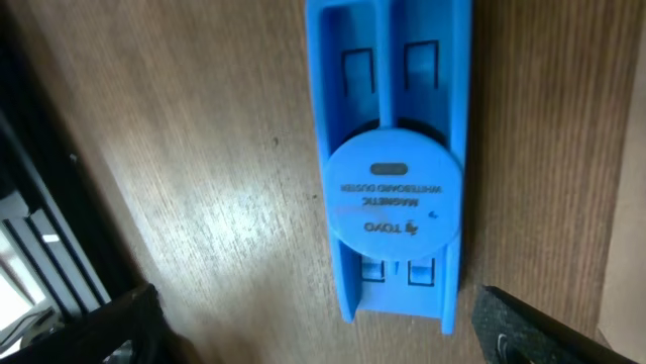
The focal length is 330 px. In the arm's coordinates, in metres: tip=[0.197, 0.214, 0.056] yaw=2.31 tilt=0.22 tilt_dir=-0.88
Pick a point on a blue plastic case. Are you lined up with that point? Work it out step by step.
Blue plastic case: pixel (389, 46)
Where the gripper would land: (342, 227)
Offset right in the picture ~ 0.012 m
Offset up in the picture ~ 0.067 m
Picture right, in the arm's axes = (cos(yaw), sin(yaw)) = (cos(2.31), sin(2.31)) = (-0.674, 0.739)
Picture up, in the arm's axes = (-sin(yaw), cos(yaw)) = (-0.739, -0.674)
Move = offset right * picture right + offset up * picture up = 0.012 * (-0.674, 0.739) + 0.067 * (-0.739, -0.674) = (-0.058, -0.036) m
New position = tip + move = (0.197, 0.214) + (-0.058, -0.036) = (0.139, 0.178) m
Distance to move = sqrt((-0.058)**2 + (-0.036)**2) = 0.068 m
Lined up (within 0.02 m)? 0.068 >= 0.02, so no
